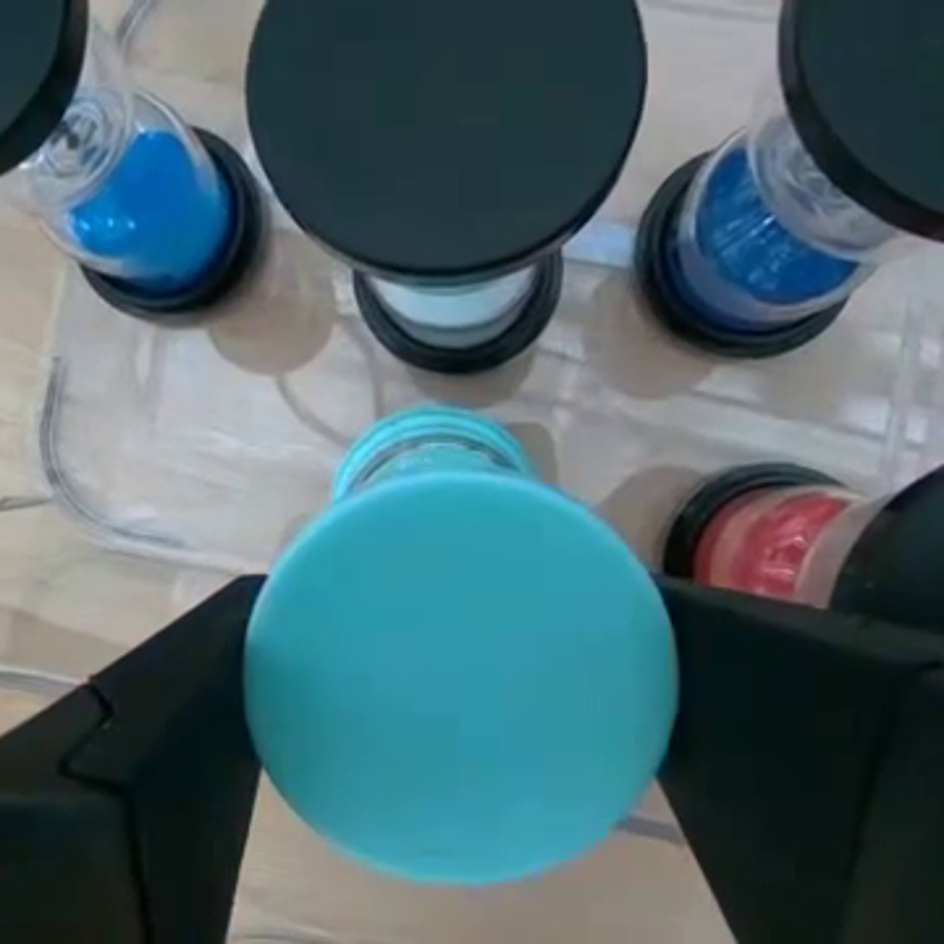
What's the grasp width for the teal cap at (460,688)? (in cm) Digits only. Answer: 4.2
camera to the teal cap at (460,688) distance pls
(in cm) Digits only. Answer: 8.4
